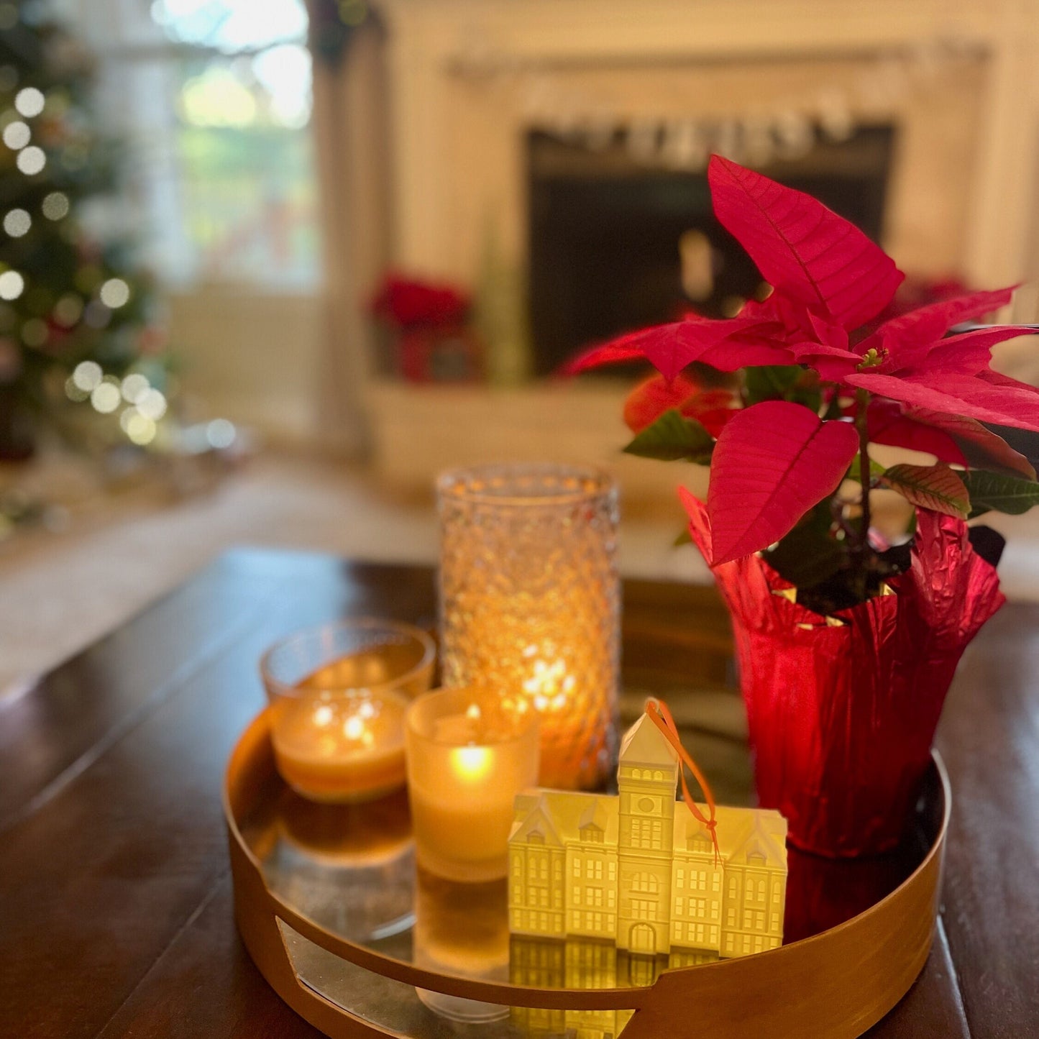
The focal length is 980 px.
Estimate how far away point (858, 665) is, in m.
0.546
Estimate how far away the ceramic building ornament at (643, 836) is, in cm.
49.2
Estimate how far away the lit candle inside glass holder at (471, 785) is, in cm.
58.9
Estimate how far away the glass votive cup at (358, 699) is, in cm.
69.2
